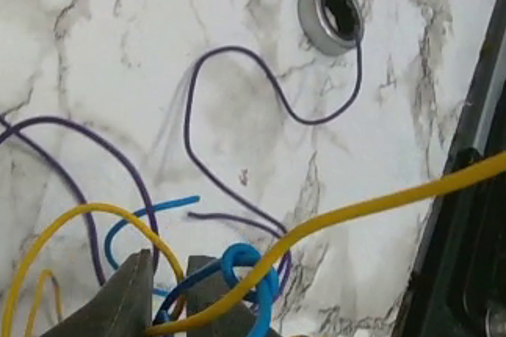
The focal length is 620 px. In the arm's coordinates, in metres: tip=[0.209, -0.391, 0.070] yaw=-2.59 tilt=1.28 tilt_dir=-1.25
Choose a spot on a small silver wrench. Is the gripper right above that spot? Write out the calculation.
Small silver wrench: at (326, 7)
Going straight down, the gripper lands at: (74, 301)
Gap right in the image ~ 0.122 m
Gap up in the image ~ 0.156 m
Image right, in the arm's axes = (cos(yaw), sin(yaw)) = (cos(-2.59), sin(-2.59)) = (-0.852, -0.524)
Image up, in the arm's axes = (-sin(yaw), cos(yaw)) = (0.524, -0.852)
Move = gap right * image right + gap up * image up = 0.122 * (-0.852, -0.524) + 0.156 * (0.524, -0.852) = (-0.022, -0.197) m
Target = tip + move = (0.209, -0.391) + (-0.022, -0.197) = (0.187, -0.588) m
Length of the move = sqrt((-0.022)**2 + (-0.197)**2) = 0.198 m
Lined up (within 0.02 m)? 0.198 >= 0.02, so no
